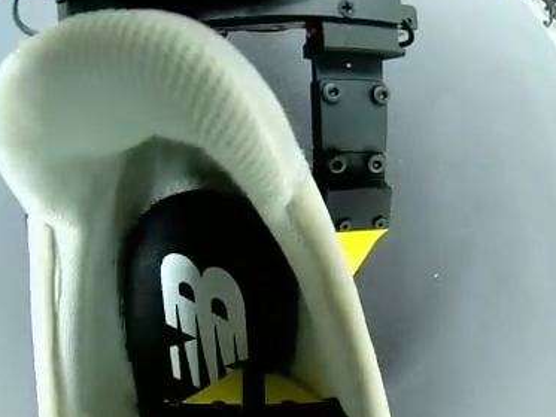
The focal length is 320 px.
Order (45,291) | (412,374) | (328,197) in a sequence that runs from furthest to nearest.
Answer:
(412,374) → (328,197) → (45,291)

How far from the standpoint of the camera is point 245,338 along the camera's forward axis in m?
0.097

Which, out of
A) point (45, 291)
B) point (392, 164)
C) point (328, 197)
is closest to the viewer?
point (45, 291)

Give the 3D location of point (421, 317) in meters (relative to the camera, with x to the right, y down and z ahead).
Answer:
(0.073, 0.052, 0.139)

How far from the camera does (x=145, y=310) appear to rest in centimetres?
9.2

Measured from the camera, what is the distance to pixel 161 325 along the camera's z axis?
3.64 inches

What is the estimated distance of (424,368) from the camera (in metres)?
0.133

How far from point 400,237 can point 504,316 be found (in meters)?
0.088

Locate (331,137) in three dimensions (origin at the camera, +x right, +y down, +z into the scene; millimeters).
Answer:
(15, -20, 86)

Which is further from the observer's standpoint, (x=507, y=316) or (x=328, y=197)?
(x=507, y=316)

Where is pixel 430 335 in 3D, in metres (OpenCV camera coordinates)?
(0.079, 0.062, 0.137)

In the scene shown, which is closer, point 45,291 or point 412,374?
point 45,291

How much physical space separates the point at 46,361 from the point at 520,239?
235mm

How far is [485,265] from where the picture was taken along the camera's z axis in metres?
0.150

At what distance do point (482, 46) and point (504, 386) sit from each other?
0.252m

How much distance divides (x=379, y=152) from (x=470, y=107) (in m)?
0.143

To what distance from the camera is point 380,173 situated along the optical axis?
0.293 feet

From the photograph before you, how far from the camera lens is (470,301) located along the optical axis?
14.4cm

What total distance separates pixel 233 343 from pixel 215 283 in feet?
0.071

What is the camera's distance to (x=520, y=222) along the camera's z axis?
0.160 meters

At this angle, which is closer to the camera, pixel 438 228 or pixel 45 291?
pixel 45 291

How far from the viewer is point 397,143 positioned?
0.527 feet

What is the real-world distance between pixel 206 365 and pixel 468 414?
154mm
